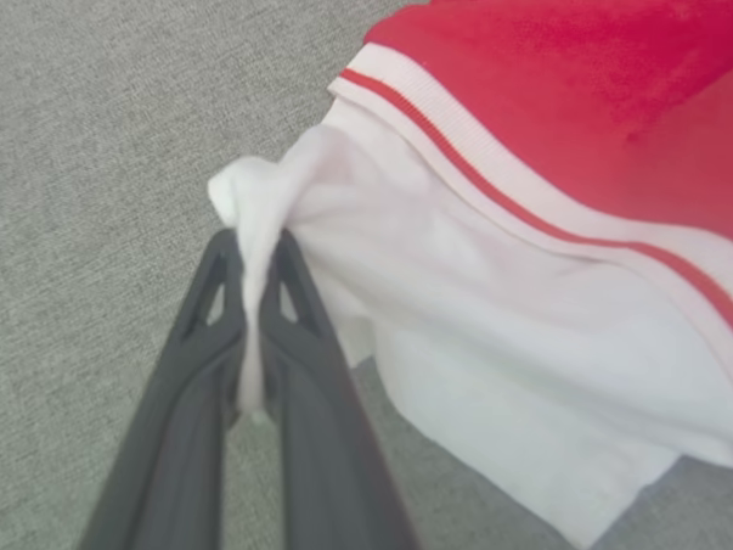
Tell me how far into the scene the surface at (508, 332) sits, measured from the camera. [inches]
5.2 inches.
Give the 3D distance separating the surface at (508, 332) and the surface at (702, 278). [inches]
1.8 inches.
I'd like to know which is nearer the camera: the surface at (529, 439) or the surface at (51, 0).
The surface at (529, 439).
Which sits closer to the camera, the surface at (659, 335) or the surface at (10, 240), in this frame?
The surface at (659, 335).
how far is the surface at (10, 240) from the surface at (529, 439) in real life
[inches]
6.0 inches.
